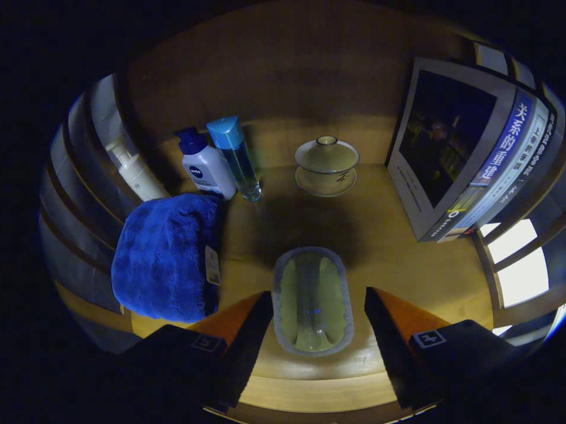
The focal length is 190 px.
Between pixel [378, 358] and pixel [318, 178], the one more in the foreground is pixel [378, 358].
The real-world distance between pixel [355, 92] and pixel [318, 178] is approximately 14.3 centimetres.
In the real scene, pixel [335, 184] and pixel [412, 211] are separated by 10.8 centimetres, point to point.
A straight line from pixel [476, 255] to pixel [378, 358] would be 20.2 centimetres long.
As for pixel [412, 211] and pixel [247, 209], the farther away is pixel [247, 209].
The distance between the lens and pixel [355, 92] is 18.8 centimetres.
